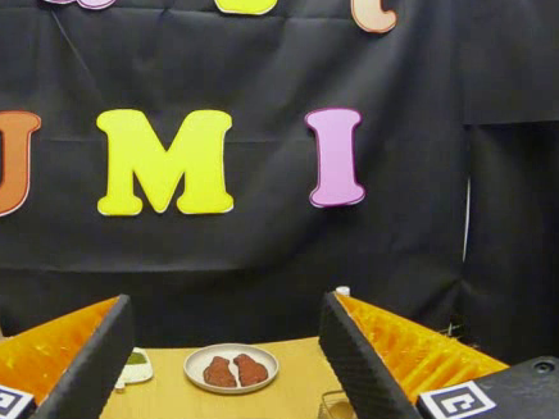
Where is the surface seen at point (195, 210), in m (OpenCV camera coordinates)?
(-0.206, 0.007, 0.998)

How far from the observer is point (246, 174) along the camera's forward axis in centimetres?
103.4

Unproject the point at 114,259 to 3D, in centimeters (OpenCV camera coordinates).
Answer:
(-39.6, 15.4, 94.5)

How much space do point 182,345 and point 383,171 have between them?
2.482ft

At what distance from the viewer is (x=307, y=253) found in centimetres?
107.6

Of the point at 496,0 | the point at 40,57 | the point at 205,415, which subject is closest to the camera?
the point at 205,415

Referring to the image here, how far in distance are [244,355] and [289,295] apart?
0.286 meters

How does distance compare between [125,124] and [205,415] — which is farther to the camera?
[125,124]

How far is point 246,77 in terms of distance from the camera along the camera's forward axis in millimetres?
984

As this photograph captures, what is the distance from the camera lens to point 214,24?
0.915 m

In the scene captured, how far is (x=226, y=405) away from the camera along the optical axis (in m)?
0.666

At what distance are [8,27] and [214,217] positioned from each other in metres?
0.766

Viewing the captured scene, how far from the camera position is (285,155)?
1.043m

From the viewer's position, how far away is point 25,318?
0.876 meters

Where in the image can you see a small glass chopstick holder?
(340, 418)

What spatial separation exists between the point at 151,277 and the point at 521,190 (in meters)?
1.024

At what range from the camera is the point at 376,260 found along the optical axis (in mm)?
1092

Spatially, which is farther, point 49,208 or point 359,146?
point 359,146
